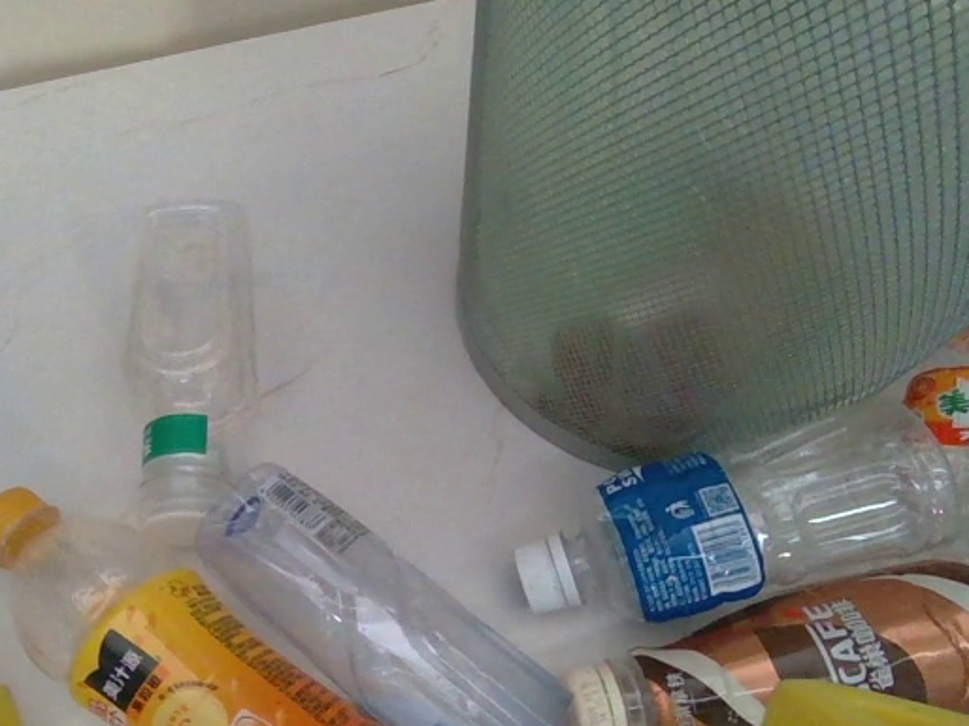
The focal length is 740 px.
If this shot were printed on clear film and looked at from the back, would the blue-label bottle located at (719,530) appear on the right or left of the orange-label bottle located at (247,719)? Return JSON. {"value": "left"}
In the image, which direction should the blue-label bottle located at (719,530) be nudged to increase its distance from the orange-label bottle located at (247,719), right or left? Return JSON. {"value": "right"}
